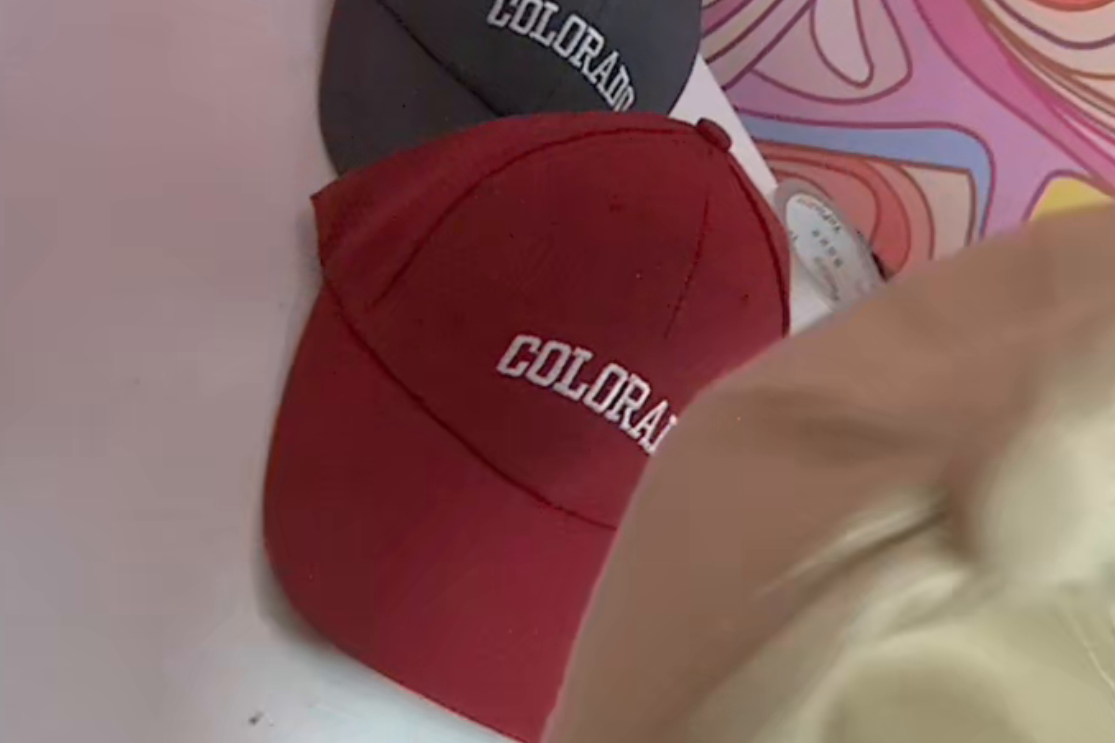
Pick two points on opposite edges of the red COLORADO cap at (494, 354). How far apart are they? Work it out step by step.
True size ≈ 20.4 cm
Edge pixels: (324, 637), (639, 116)
Size in pixels = √((639 - 324)² + (637 - 116)²) = 609 px
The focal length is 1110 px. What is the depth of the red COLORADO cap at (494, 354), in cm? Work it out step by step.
Depth = focal length · true size / size in pixels = 1110 · 20.4 / 609 = 37.2 cm
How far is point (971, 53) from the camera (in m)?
0.745
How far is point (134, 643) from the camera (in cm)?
30.2
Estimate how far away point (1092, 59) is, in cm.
70.6
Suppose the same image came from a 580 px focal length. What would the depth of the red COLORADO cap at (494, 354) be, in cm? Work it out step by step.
Depth = focal length · true size / size in pixels = 580 · 20.4 / 609 = 19.4 cm
